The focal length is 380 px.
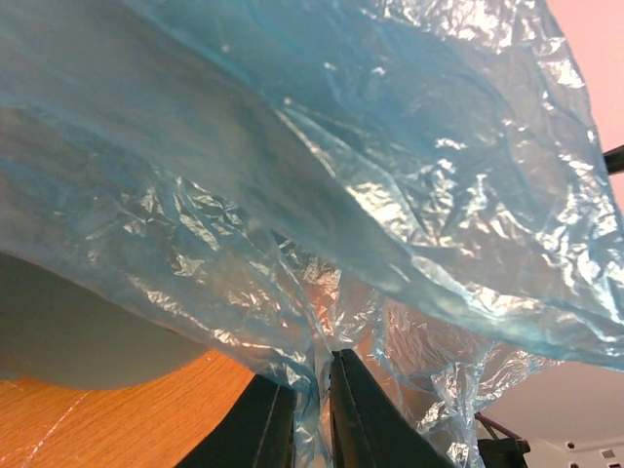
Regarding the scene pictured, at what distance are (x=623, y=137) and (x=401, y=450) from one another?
67.9cm

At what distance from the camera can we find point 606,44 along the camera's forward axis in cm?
51.4

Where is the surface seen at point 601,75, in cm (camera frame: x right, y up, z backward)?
(40.7, 22.2, -52.5)

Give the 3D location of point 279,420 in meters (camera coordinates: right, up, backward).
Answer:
(-0.005, -0.032, -0.065)

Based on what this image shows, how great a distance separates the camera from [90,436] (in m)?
0.26

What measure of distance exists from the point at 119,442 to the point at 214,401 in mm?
89

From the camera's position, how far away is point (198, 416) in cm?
32.5

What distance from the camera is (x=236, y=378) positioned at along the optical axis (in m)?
0.38

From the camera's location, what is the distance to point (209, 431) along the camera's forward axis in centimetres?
32.4

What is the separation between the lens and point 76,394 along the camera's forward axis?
0.27 m

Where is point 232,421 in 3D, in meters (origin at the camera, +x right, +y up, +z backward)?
(-0.012, -0.029, -0.059)

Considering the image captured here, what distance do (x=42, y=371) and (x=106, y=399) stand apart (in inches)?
2.71

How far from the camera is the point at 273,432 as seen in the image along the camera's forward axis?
0.06m

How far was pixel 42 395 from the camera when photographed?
10.06 inches

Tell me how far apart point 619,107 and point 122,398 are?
697 mm

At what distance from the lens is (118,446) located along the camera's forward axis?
0.27 meters

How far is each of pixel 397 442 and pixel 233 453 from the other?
0.074ft
